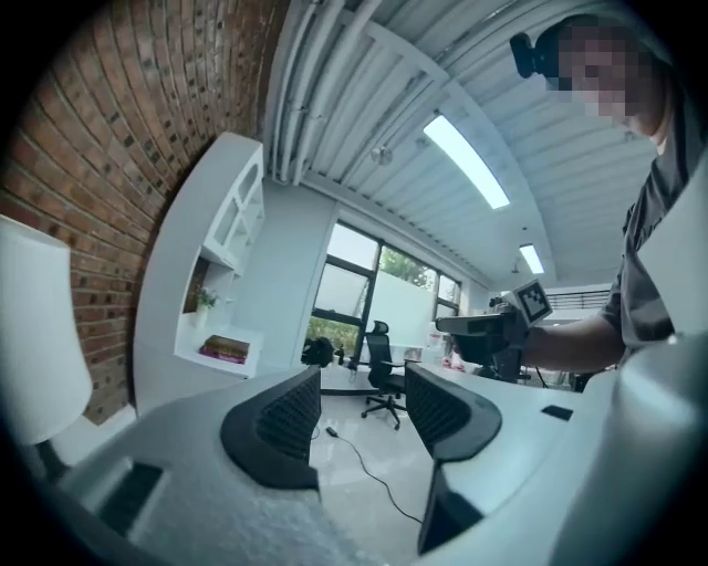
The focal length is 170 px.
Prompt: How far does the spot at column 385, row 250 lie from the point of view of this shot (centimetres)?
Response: 304

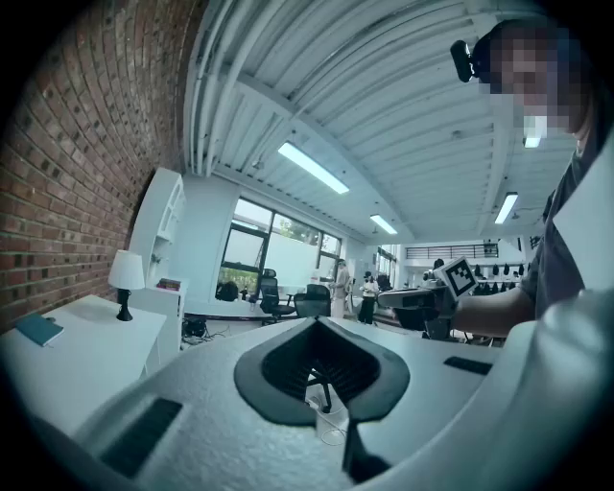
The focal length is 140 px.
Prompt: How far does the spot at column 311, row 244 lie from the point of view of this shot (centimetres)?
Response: 431

